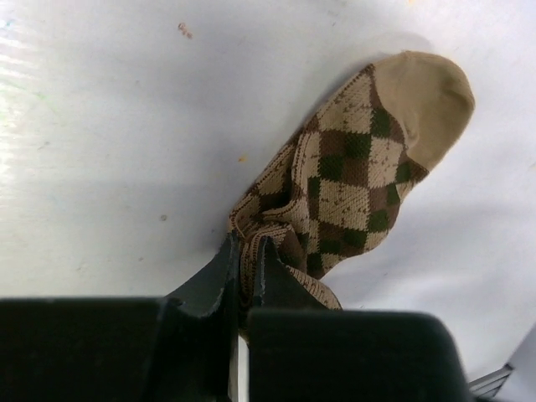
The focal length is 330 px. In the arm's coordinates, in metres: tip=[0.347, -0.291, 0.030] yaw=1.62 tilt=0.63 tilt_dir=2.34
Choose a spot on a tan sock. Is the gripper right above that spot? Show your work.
Tan sock: pixel (327, 198)
Going straight down, the gripper lands at: (241, 227)
Error right in the image ≈ 0.045 m
Error up in the image ≈ 0.008 m
Image right, in the arm's axes = (cos(yaw), sin(yaw)) = (cos(1.62), sin(1.62)) = (-0.049, 0.999)
Image up, in the arm's axes = (-sin(yaw), cos(yaw)) = (-0.999, -0.049)
Move = error right × image right + error up × image up = 0.045 × (-0.049, 0.999) + 0.008 × (-0.999, -0.049) = (-0.010, 0.045) m
Target = tip + move = (0.347, -0.291) + (-0.010, 0.045) = (0.337, -0.246) m
Distance to move = √((-0.010)² + 0.045²) = 0.046 m
Lined up (within 0.02 m)? 0.046 ≥ 0.02, so no
